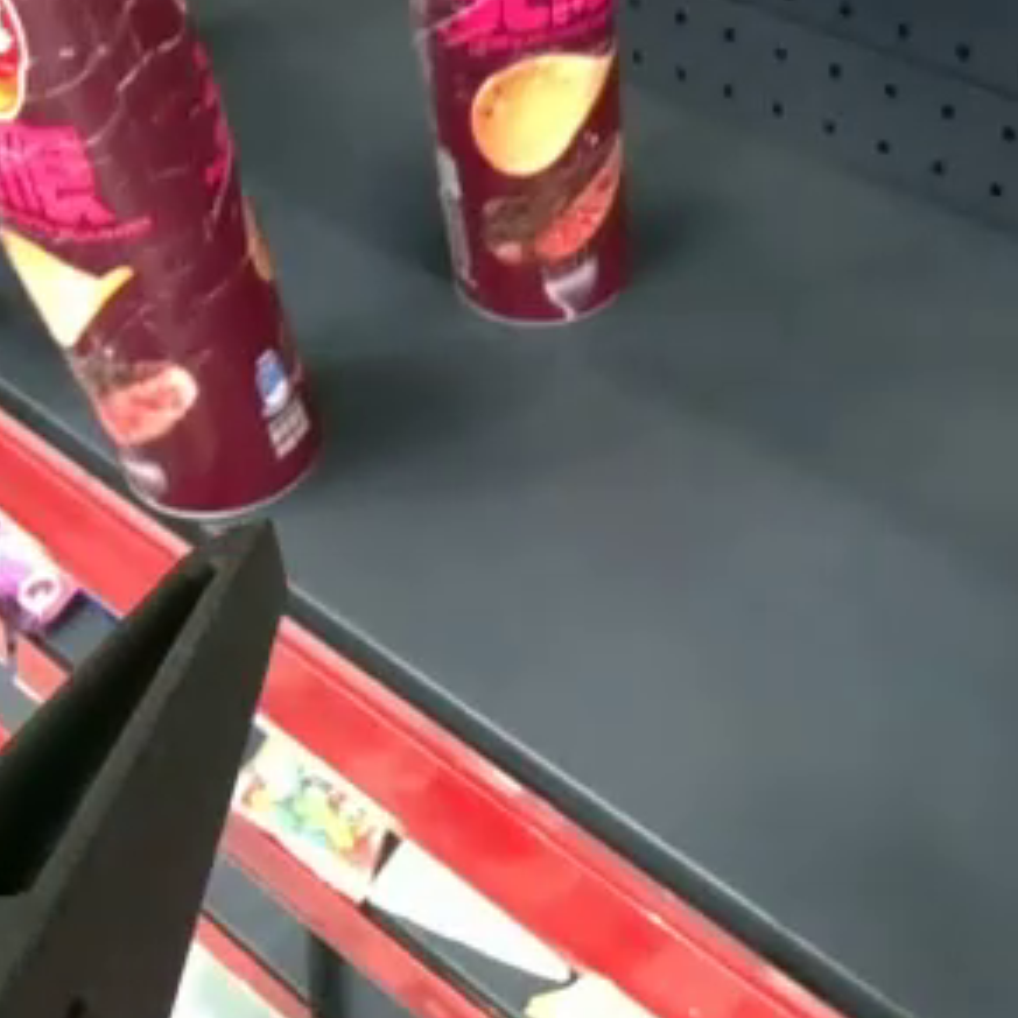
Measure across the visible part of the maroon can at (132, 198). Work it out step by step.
Real size ≈ 6.1 cm
Endpoints: (12, 264), (230, 145)
Size in pixels = sqrt((230 - 12)^2 + (264 - 145)^2) = 248 px
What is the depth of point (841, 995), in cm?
26.9
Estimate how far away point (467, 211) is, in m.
0.386
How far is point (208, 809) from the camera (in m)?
0.099
